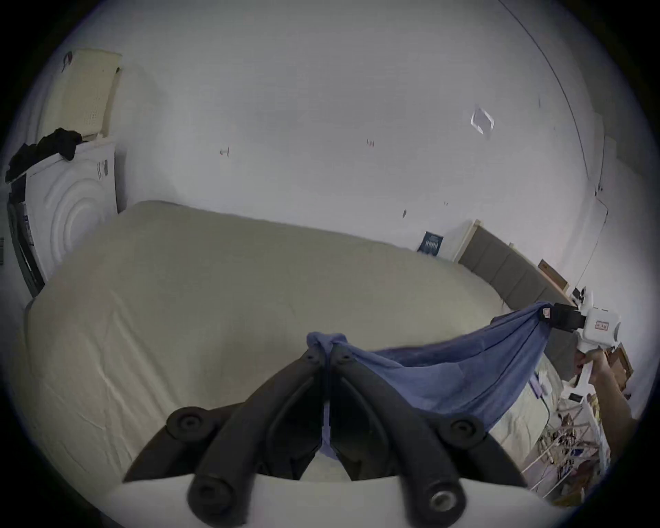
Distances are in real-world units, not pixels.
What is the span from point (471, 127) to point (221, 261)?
1.45 m

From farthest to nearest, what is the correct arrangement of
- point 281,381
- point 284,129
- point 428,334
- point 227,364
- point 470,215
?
point 470,215 → point 284,129 → point 428,334 → point 227,364 → point 281,381

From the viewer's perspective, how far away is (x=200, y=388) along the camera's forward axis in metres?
0.22

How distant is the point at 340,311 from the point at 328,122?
2.557ft

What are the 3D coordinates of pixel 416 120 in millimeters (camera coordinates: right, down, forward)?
(432, -731, 744)

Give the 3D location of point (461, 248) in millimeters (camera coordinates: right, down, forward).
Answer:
(955, -121, 1219)

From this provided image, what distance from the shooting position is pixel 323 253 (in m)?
0.72

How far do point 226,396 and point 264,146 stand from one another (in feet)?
2.90

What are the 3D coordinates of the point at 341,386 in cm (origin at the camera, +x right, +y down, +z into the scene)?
(0.5, 5.7, 7.9)

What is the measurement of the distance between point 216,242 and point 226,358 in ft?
1.34

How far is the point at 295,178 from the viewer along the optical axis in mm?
829

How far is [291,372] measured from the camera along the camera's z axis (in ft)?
0.27

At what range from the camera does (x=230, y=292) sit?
1.375 feet

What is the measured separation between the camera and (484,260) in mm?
1003

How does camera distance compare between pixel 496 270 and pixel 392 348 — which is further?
pixel 496 270

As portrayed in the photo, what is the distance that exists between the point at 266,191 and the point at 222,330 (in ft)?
2.27

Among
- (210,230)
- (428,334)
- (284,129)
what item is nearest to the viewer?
(428,334)

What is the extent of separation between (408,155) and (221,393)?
114.2 centimetres

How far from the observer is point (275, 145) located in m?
0.73

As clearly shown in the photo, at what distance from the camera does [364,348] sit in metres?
0.41

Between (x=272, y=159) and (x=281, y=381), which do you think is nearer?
(x=281, y=381)

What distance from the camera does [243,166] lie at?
29.45 inches

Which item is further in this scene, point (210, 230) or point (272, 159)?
point (272, 159)
